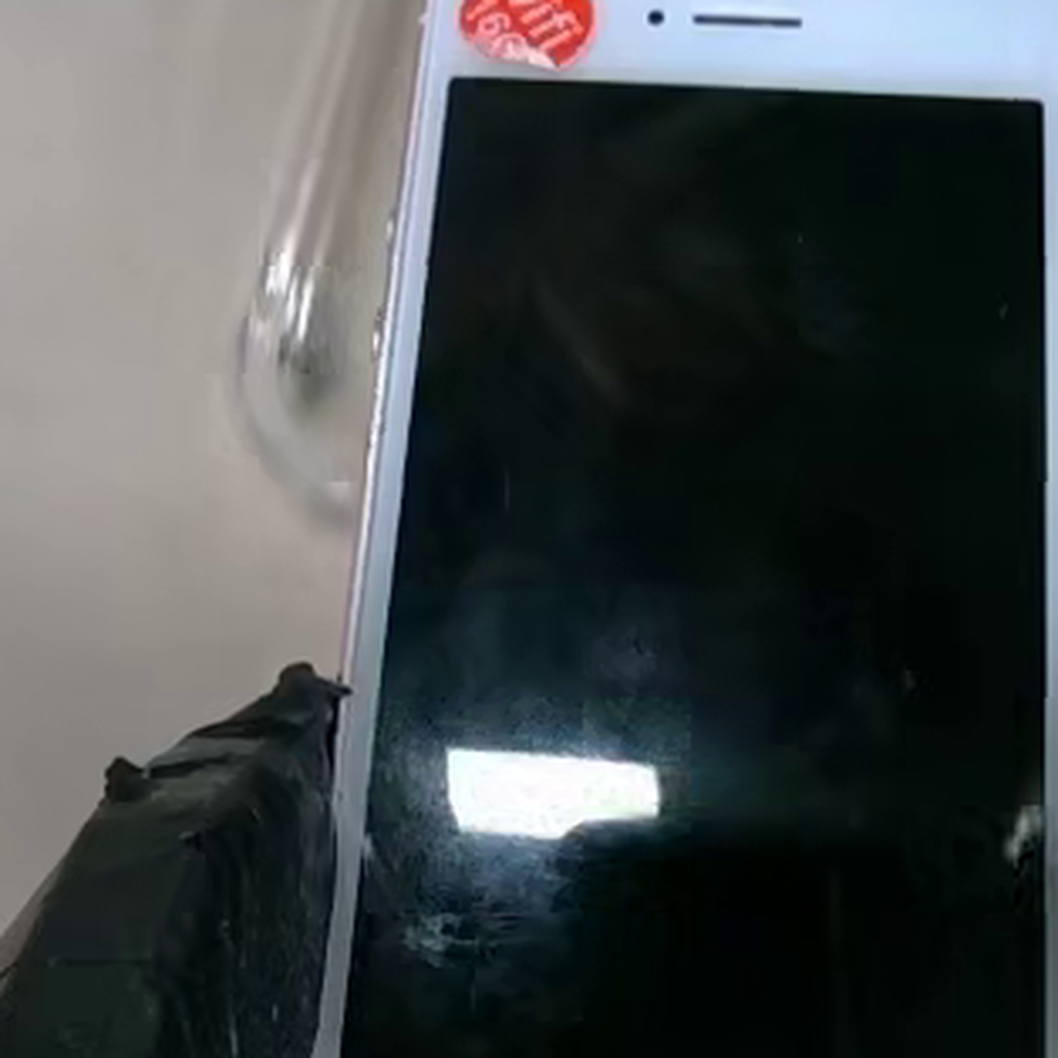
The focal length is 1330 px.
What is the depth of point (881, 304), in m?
0.100
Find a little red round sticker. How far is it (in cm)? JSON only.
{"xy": [527, 8], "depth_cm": 10.6}
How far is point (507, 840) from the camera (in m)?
0.093
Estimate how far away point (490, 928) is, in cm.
9.1
